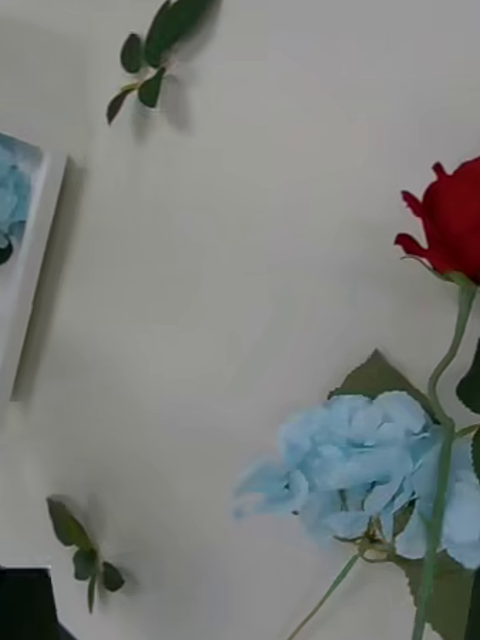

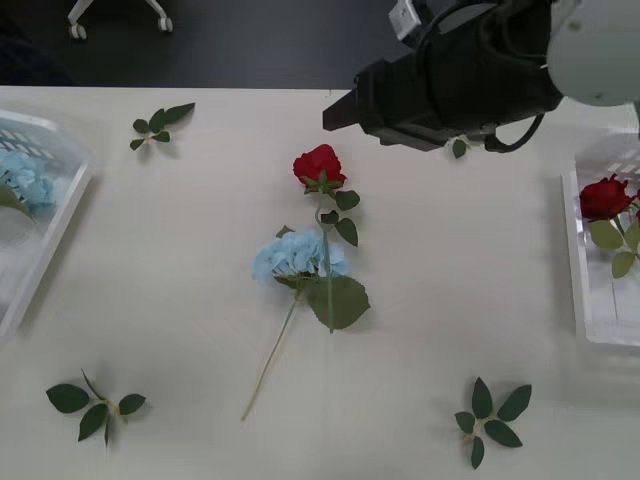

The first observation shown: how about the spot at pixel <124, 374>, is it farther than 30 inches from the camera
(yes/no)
No.
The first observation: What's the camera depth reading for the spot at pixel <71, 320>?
Somewhere near 23.7 inches.
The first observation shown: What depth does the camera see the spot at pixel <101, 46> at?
The camera is 21.6 inches from the spot at pixel <101, 46>.
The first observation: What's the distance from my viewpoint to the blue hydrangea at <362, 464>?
It's roughly 12.0 inches from the lens.
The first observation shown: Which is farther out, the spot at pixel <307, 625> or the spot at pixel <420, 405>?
My answer is the spot at pixel <307, 625>.
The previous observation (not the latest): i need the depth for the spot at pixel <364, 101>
Approximately 15.0 inches.
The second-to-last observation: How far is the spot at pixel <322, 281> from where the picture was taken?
Somewhere near 16.1 inches.
